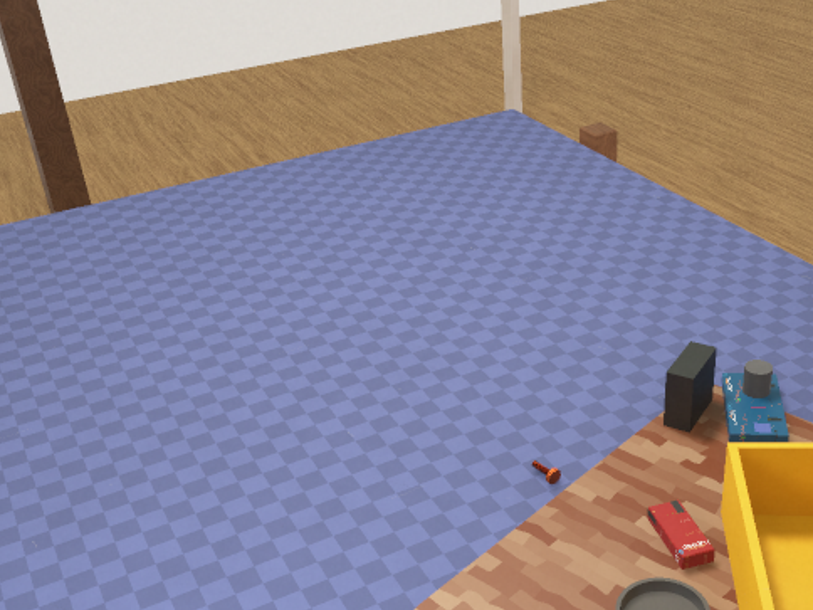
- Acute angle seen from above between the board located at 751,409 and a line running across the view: 79°
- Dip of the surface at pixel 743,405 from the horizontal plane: 1°
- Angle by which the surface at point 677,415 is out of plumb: 0°
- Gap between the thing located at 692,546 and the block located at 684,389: 11.4 cm
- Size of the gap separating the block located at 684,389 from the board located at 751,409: 1.1 cm
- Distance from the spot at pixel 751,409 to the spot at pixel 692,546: 20.5 cm
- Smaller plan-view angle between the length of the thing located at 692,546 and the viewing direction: 10°
